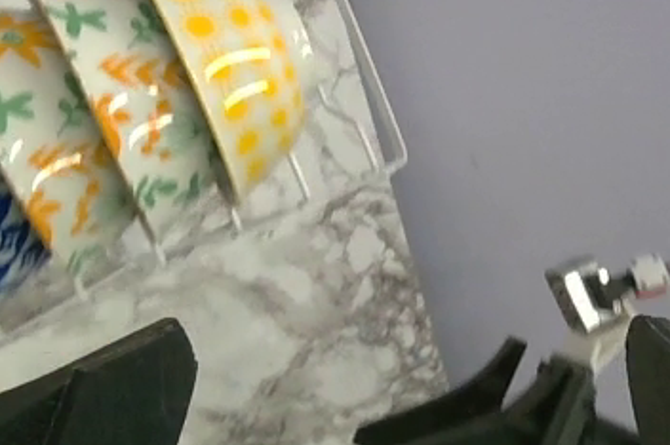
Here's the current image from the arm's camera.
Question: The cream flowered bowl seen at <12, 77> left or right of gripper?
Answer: Left.

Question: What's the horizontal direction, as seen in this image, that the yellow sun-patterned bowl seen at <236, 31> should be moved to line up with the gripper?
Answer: Right.

